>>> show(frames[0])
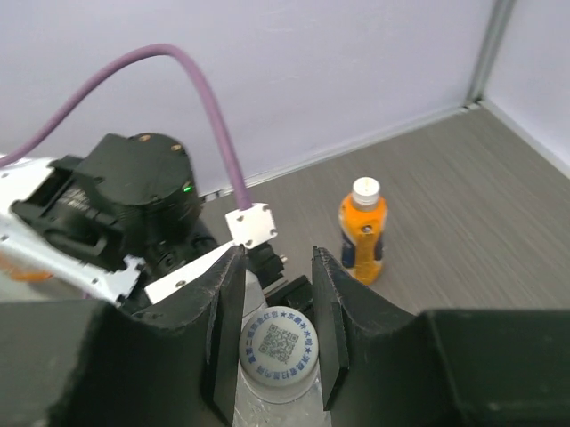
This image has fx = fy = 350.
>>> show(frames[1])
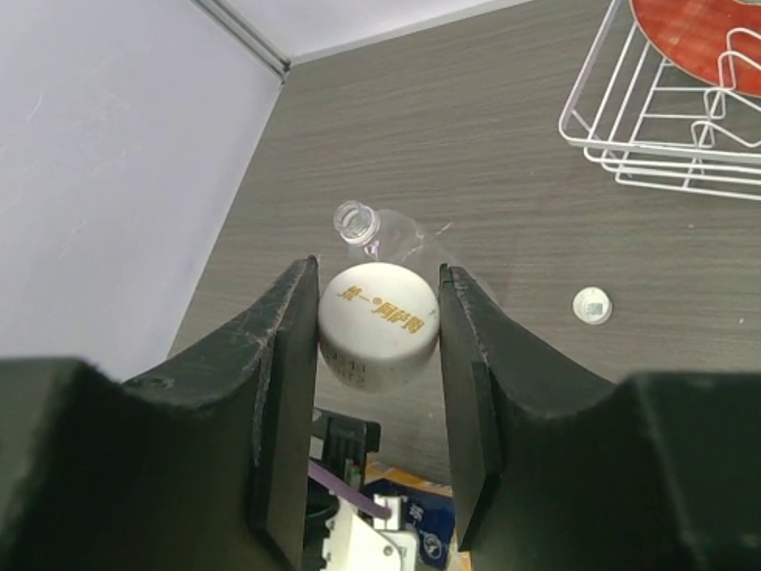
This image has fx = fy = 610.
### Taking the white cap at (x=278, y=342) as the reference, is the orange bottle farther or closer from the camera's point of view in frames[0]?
farther

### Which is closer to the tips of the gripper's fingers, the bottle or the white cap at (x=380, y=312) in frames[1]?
white cap

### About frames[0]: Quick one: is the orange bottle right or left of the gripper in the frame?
right

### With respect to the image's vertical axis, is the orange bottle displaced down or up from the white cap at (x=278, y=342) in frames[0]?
up

